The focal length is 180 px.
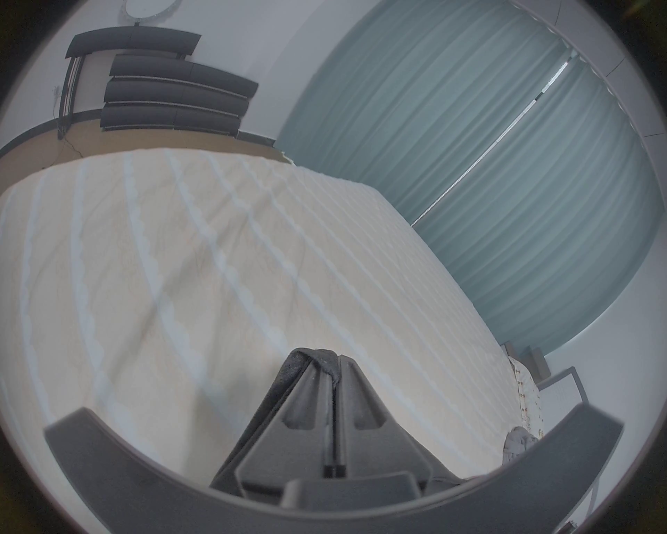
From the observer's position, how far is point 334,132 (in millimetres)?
1346

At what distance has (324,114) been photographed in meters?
1.331

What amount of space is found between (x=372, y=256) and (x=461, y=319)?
484 millimetres

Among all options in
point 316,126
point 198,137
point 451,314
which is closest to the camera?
point 451,314

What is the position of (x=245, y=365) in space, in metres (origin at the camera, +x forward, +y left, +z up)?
(0.135, 0.075, -0.086)

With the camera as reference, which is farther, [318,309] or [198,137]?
[198,137]

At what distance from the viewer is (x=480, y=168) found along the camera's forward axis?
0.892 m

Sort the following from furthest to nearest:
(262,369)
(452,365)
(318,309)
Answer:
(452,365) → (318,309) → (262,369)

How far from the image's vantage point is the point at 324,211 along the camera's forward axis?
409 millimetres

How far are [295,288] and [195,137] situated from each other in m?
1.664

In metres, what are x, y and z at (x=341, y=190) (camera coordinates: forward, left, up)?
(0.601, -0.032, 0.266)

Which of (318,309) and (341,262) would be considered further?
(341,262)

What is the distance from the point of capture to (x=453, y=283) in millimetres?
832

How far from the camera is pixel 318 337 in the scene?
0.648 ft

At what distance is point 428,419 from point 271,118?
2240 mm

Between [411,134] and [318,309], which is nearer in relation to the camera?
[318,309]

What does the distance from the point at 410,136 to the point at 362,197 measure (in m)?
0.869

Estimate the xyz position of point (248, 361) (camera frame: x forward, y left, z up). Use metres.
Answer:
(0.138, 0.074, -0.084)

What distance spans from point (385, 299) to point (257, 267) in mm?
236

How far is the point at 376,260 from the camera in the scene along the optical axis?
1.344 ft

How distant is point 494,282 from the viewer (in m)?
1.037

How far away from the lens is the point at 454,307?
23.56 inches

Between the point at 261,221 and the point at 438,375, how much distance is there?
0.421 m
